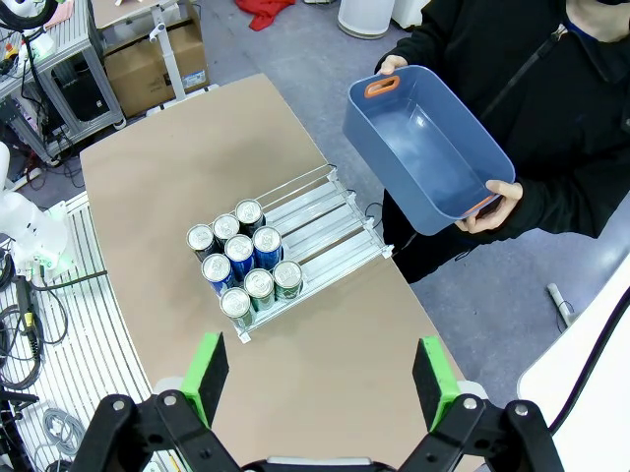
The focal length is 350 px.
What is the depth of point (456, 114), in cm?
58.2
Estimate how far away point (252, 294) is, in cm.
59.3
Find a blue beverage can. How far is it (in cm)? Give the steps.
Pixel: (268, 240)
Endpoints: (254, 249), (281, 246)
Apparent span = sqrt((281 - 254)^2 + (249 - 246)^2) = 27 px
Actual span ≈ 4.9 cm
Depth = focal length * actual span / apparent span = 350 * 4.9 / 27 = 63.5 cm
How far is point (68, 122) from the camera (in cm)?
155.6
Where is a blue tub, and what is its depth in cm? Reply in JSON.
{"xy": [429, 151], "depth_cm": 62.8}
